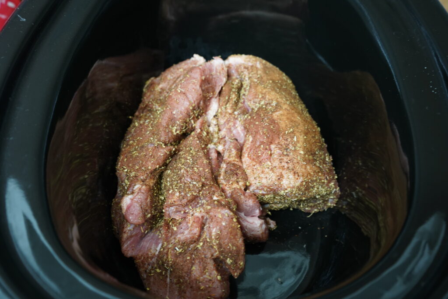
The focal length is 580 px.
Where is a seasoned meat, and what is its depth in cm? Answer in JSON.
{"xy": [159, 138], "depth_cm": 44.6}
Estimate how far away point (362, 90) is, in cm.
44.5
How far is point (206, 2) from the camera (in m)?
0.509
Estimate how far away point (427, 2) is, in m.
0.426
